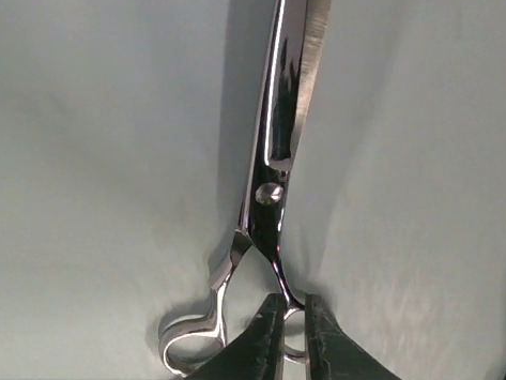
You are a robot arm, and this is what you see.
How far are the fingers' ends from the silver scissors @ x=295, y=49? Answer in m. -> 0.077
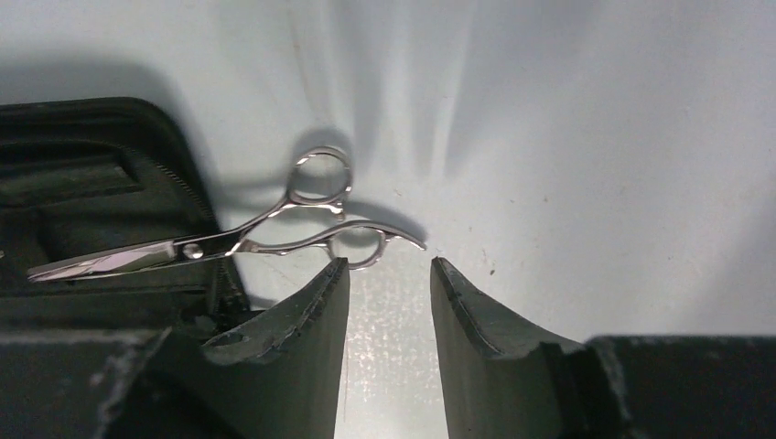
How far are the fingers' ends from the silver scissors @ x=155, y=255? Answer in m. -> 0.106
